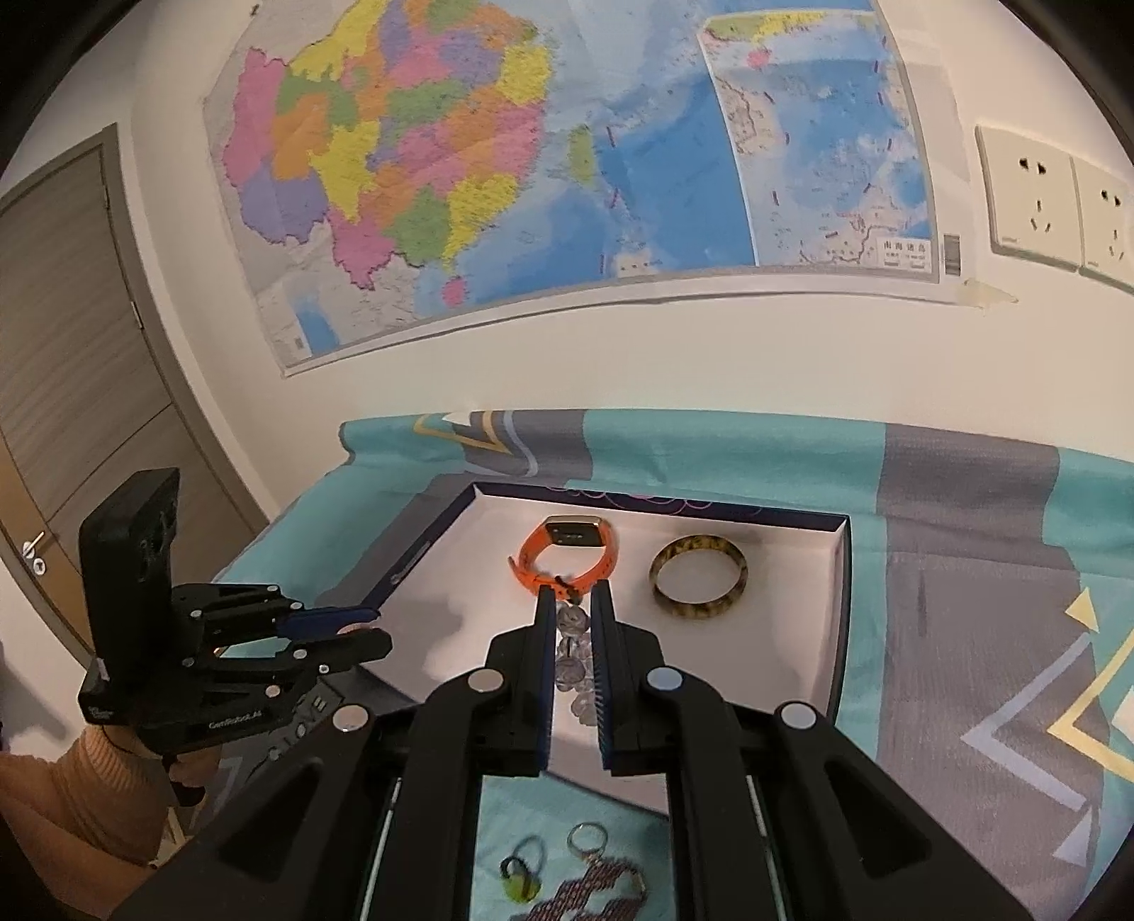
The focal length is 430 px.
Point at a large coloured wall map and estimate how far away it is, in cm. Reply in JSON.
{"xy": [415, 161], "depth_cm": 29.7}
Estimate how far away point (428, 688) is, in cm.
24.5
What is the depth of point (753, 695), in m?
0.189
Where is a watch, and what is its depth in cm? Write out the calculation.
Position in the image: (560, 529)
Edges: (532, 592), (604, 520)
Size in the image = √((604 - 532)² + (592 - 520)²) = 102 px
Physical size ≈ 6.8 cm
Depth = focal length × physical size / size in the image = 430 × 6.8 / 102 = 28.7 cm
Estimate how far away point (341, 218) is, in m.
0.377
